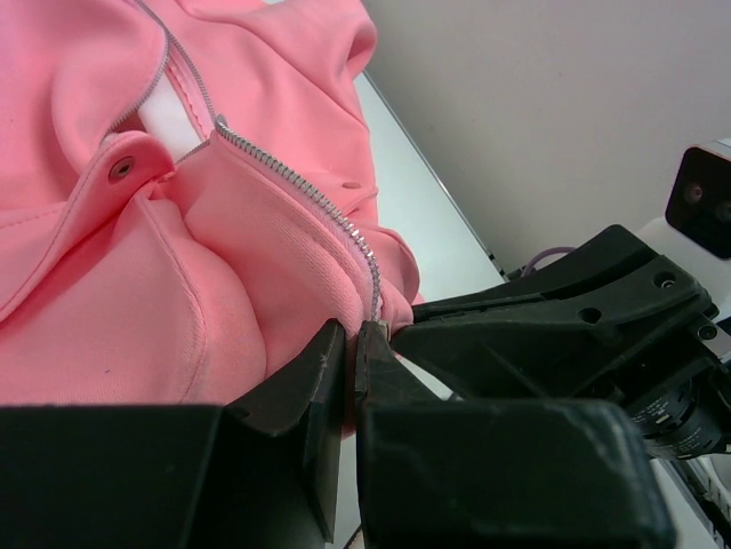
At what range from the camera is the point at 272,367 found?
0.166 meters

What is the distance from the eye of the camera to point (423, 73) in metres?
0.694

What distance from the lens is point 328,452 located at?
10.5cm

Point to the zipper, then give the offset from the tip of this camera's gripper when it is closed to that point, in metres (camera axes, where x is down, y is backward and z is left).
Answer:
(297,189), offset (-0.047, 0.001, 0.018)

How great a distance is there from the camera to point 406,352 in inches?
7.23

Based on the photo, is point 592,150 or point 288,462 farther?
point 592,150

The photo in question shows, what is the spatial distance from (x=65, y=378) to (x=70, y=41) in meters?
0.234

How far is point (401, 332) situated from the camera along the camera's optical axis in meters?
0.179

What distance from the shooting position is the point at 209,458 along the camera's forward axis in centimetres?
3.6

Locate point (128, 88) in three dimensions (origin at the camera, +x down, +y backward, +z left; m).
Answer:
(-0.133, -0.307, 0.167)

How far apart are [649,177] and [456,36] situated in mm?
334

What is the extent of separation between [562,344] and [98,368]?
18.7cm

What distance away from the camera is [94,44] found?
0.294 metres

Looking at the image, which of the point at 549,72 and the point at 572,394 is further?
the point at 549,72

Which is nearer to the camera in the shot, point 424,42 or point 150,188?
point 150,188

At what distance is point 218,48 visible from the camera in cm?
39.5

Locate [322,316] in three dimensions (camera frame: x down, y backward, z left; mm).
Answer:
(12, -150, 15)

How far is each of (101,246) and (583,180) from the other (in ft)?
2.039
